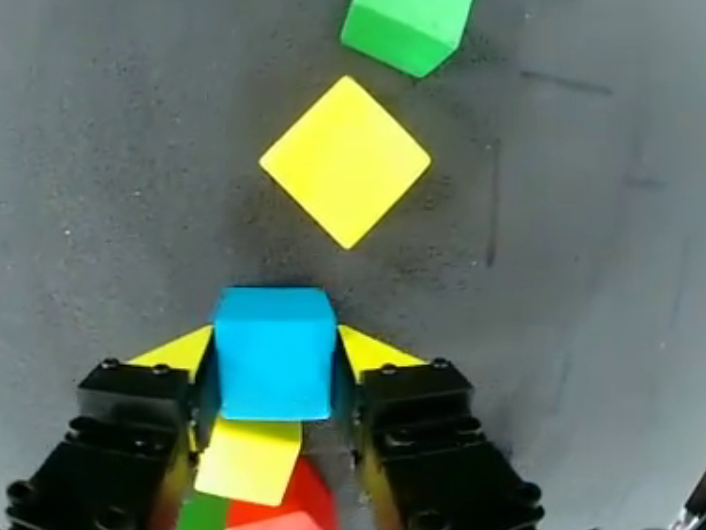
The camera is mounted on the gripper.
When the point at (598, 87) and the point at (412, 498) are compared by camera distance, the farther is the point at (598, 87).
Going straight from the red cube at pixel (284, 519) to the blue cube at pixel (273, 348) covers 66 millimeters.
The depth of the red cube at pixel (284, 519) is 109 millimeters.
The depth of the yellow cube at pixel (250, 463) is 101 millimeters.
Looking through the camera, the blue cube at pixel (273, 348) is about 93 millimeters away.
